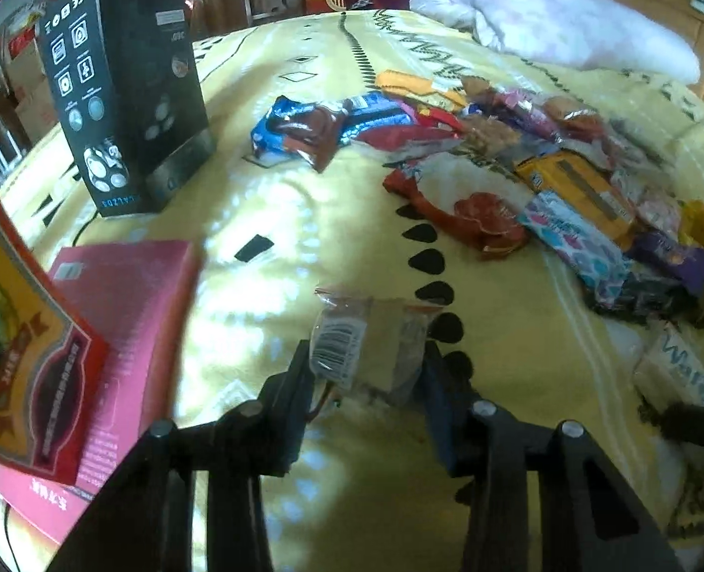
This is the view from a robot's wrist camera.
What's the camera's distance to point (407, 241), in cm? Answer in JSON. -> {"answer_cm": 15.6}
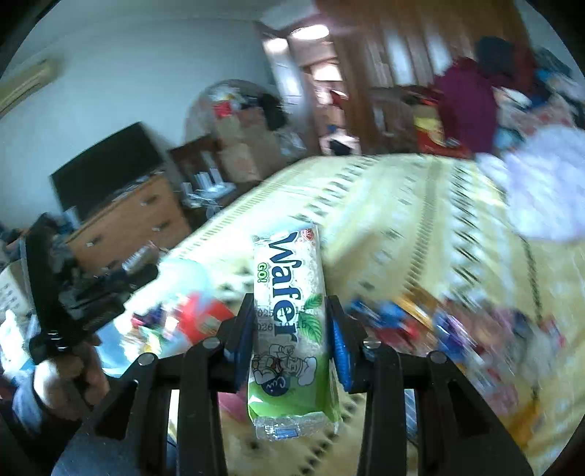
What's the camera's distance to point (356, 314), in cm? Answer in JSON. -> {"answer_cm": 38.6}
